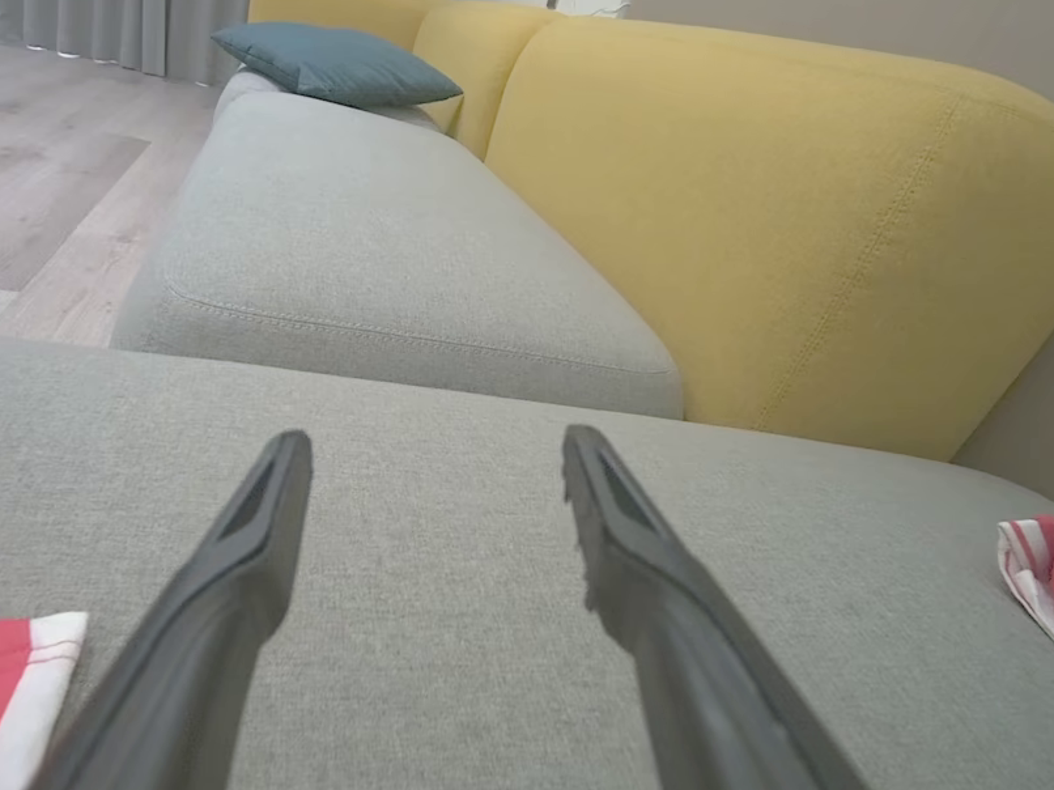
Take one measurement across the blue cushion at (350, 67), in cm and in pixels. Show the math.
True span ≈ 65.1 cm
Opposite edges: (212, 37), (461, 92)
Span in the image = √((461 - 212)² + (92 - 37)²) = 255 px
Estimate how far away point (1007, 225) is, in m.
0.547
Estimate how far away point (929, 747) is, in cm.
24.4
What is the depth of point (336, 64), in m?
1.484
